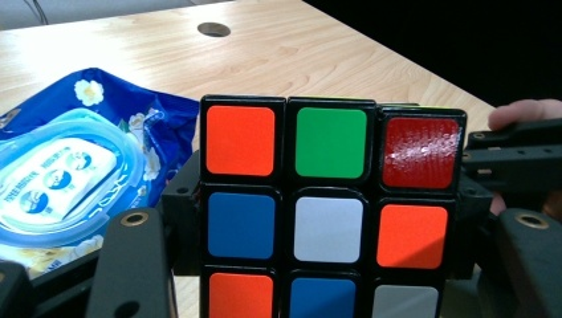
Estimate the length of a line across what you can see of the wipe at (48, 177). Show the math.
Actual size ≈ 4.4 cm
Edge pixels: (28, 157), (75, 205)
Size in pixels = √((75 − 28)² + (205 − 157)²) = 67 px
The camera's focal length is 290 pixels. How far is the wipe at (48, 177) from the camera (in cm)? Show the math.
Distance = focal length × actual size / size in pixels = 290 × 4.4 / 67 = 19.0 cm
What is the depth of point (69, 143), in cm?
19.7
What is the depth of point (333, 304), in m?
0.07
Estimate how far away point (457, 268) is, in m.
0.08
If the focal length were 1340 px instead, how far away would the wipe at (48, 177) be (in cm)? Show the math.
Distance = focal length × actual size / size in pixels = 1340 × 4.4 / 67 = 88.0 cm
